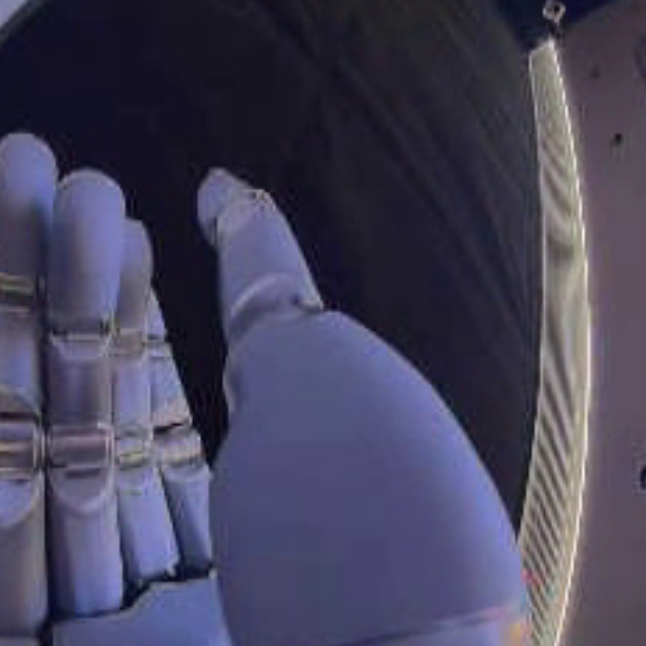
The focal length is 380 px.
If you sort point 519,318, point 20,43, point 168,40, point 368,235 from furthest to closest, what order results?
point 519,318 → point 368,235 → point 168,40 → point 20,43

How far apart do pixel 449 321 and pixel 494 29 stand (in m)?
1.330

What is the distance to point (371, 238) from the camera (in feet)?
2.585

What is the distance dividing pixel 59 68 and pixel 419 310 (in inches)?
31.08

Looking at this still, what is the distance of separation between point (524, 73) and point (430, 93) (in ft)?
3.504

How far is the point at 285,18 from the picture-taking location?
72.8 centimetres

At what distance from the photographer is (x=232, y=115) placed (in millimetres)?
619

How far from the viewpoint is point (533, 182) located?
1441 mm

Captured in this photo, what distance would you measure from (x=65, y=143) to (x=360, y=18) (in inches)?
30.97

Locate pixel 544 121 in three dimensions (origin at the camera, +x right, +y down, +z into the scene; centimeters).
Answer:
(107.7, -76.1, 158.6)

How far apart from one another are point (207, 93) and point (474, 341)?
801 millimetres

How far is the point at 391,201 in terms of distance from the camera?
84.2 centimetres

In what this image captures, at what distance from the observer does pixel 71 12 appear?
443mm

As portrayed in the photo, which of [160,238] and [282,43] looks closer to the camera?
[160,238]

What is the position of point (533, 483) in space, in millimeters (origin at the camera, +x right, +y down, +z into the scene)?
(708, 400, 1120)

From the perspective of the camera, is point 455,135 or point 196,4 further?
point 455,135

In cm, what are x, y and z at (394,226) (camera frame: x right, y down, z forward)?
(16.0, -17.0, 83.6)

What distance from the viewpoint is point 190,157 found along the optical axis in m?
0.562

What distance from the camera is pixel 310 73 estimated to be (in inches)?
29.47

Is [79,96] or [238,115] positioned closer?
[79,96]

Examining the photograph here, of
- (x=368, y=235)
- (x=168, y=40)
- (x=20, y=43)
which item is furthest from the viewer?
(x=368, y=235)

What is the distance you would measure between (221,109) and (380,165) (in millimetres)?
378

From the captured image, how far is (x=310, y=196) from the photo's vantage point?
27.67 inches
